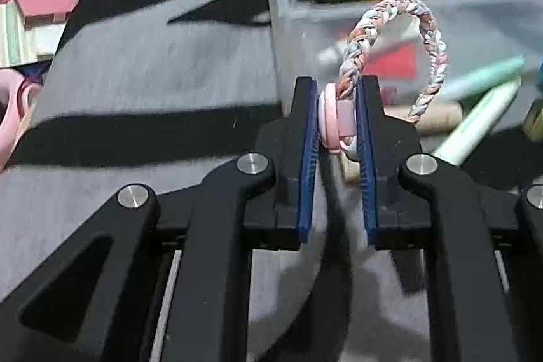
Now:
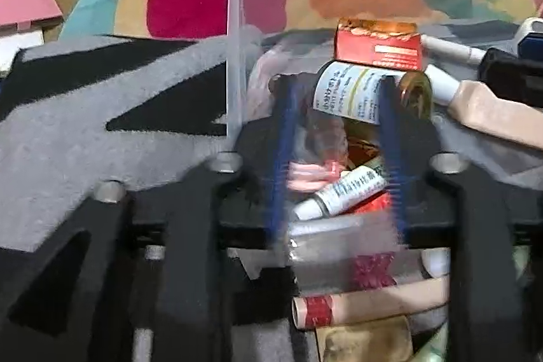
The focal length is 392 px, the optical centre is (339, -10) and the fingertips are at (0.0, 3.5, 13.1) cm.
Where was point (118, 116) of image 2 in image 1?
[177, 17]
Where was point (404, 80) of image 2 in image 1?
out of view
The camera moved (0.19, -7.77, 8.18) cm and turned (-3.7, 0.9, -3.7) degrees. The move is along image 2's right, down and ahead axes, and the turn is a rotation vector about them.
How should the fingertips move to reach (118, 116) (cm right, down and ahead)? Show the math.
In image 1: (177, 17)
Lens distortion: too large to triangulate
Estimated depth ≈ 18.9 cm
Right of the camera ≈ -12.6 cm
Down from the camera ≈ 7.2 cm
From the fingertips = (right, down, depth) - fingertips = (-12.6, 7.2, 18.9) - (0.0, 3.5, 13.1) = (-12.6, 3.7, 5.8) cm
Is that point where the fingertips would close? no
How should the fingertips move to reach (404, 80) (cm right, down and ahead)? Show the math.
In image 1: out of view, so can't triangulate
Estimated depth ≈ 17.4 cm
Right of the camera ≈ 3.0 cm
Down from the camera ≈ 4.1 cm
From the fingertips = (right, down, depth) - fingertips = (3.0, 4.1, 17.4) - (0.0, 3.5, 13.1) = (3.0, 0.6, 4.3) cm
Is that point where the fingertips would close? no
